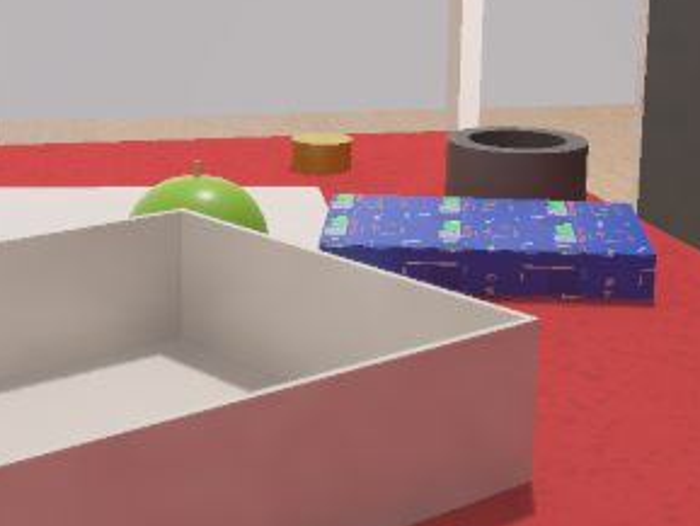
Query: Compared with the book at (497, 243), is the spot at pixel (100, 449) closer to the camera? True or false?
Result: true
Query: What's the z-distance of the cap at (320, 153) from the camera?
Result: 1365 mm
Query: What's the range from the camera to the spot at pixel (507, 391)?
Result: 728 mm
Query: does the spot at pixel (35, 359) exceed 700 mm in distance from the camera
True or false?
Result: true
